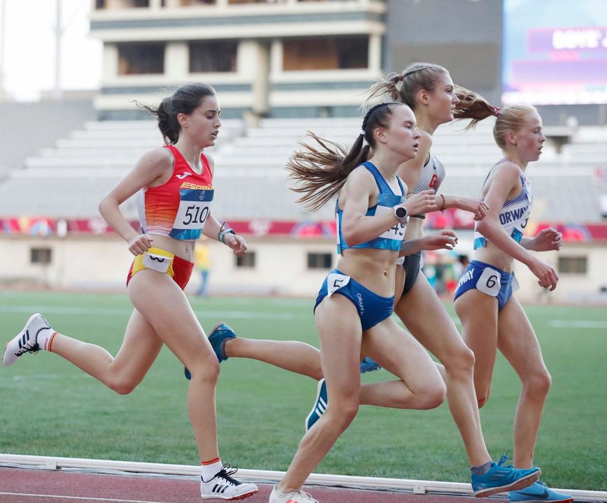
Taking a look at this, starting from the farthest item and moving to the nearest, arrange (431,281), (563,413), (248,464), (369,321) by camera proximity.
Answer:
(431,281) → (563,413) → (248,464) → (369,321)

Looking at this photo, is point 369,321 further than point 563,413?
No

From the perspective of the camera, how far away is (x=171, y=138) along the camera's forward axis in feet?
36.0

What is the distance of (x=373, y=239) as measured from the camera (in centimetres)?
933

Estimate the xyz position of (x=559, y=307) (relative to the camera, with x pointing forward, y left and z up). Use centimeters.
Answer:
(6012, -798, -175)

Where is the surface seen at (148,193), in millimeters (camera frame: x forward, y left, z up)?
(10641, 854, 318)

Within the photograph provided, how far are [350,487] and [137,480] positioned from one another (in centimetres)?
128

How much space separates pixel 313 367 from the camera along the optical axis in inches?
427

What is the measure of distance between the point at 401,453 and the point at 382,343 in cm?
497

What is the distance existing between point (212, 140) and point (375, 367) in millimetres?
1564

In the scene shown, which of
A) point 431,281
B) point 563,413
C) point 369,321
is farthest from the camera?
point 431,281

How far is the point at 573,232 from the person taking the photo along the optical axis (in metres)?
68.9

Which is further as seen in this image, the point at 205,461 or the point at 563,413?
the point at 563,413

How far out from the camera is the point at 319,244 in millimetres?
74312

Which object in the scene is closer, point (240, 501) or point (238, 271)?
point (240, 501)

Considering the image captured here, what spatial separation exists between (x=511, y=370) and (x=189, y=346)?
16.2m

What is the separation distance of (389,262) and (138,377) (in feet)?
6.38

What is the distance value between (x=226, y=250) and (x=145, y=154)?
65538 mm

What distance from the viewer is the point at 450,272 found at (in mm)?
70687

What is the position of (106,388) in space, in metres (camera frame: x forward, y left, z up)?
(21.19, 2.16, -1.51)

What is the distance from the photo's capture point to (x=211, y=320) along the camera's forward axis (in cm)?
4153

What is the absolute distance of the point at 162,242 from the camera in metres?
10.6

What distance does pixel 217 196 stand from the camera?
3120 inches
